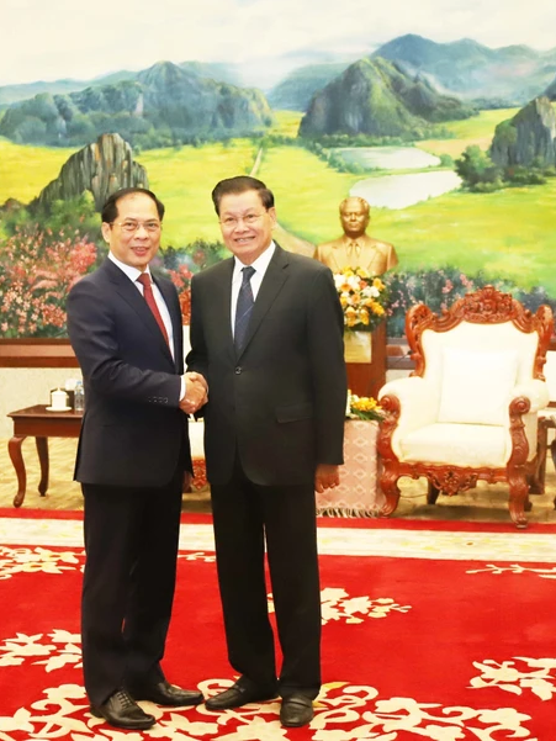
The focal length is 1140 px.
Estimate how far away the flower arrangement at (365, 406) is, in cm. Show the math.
Endpoints: (346, 411), (383, 411)
Physical size ≈ 19.5 cm
Apparent size = 383 - 346 = 37 px
Distance from the camera = focal length · physical size / apparent size = 1140 · 19.5 / 37 = 600.8 cm
